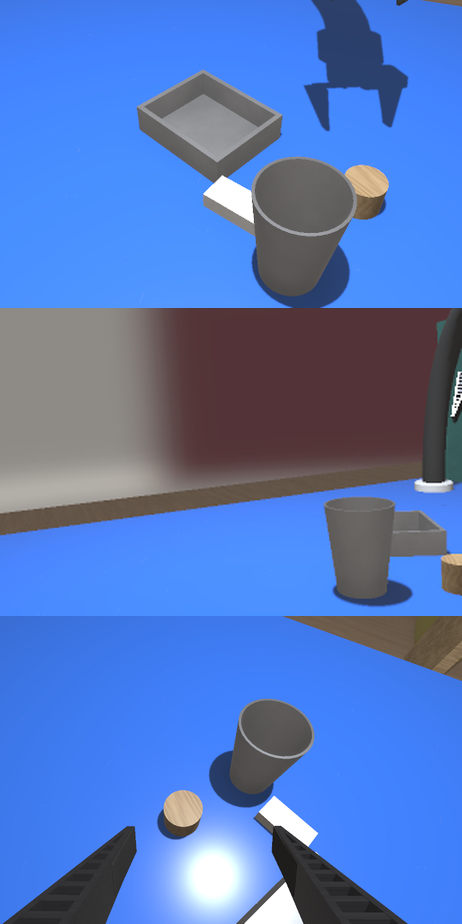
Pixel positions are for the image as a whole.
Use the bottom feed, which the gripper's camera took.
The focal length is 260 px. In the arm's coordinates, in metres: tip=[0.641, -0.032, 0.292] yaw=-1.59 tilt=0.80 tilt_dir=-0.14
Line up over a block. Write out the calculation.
Block: pixel (285, 819)
Spot straight below the gripper: (182, 889)
Gap right in the image ≈ 0.130 m
Gap up in the image ≈ 0.082 m
Image right, in the arm's axes = (cos(yaw), sin(yaw)) = (cos(-1.59), sin(-1.59)) = (-0.019, -1.000)
Image up, in the arm's axes = (-sin(yaw), cos(yaw)) = (1.000, -0.019)
Move = gap right × image right + gap up × image up = 0.130 × (-0.019, -1.000) + 0.082 × (1.000, -0.019) = (0.080, -0.132) m
New position = tip + move = (0.641, -0.032) + (0.080, -0.132) = (0.721, -0.164) m
Length of the move = √(0.080² + (-0.132)²) = 0.154 m
Lined up before the move (within 0.02 m)? 0.154 ≥ 0.02, so no
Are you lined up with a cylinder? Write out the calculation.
Cylinder: pixel (182, 812)
Spot straight below the gripper: (182, 889)
Gap right in the image ≈ -0.006 m
Gap up in the image ≈ 0.079 m
Image right, in the arm's axes = (cos(yaw), sin(yaw)) = (cos(-1.59), sin(-1.59)) = (-0.019, -1.000)
Image up, in the arm's axes = (-sin(yaw), cos(yaw)) = (1.000, -0.019)
Move = gap right × image right + gap up × image up = -0.006 × (-0.019, -1.000) + 0.079 × (1.000, -0.019) = (0.079, 0.004) m
New position = tip + move = (0.641, -0.032) + (0.079, 0.004) = (0.720, -0.028) m
Length of the move = √(0.079² + 0.004²) = 0.079 m
Lined up (within 0.02 m)? 0.079 ≥ 0.02, so no
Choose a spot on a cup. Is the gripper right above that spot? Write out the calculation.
Cup: pixel (271, 737)
Spot straight below the gripper: (182, 889)
Gap right in the image ≈ 0.112 m
Gap up in the image ≈ 0.186 m
Image right, in the arm's axes = (cos(yaw), sin(yaw)) = (cos(-1.59), sin(-1.59)) = (-0.019, -1.000)
Image up, in the arm's axes = (-sin(yaw), cos(yaw)) = (1.000, -0.019)
Move = gap right × image right + gap up × image up = 0.112 × (-0.019, -1.000) + 0.186 × (1.000, -0.019) = (0.184, -0.116) m
New position = tip + move = (0.641, -0.032) + (0.184, -0.116) = (0.825, -0.148) m
Length of the move = √(0.184² + (-0.116)²) = 0.218 m
Lined up (within 0.02 m)? 0.218 ≥ 0.02, so no
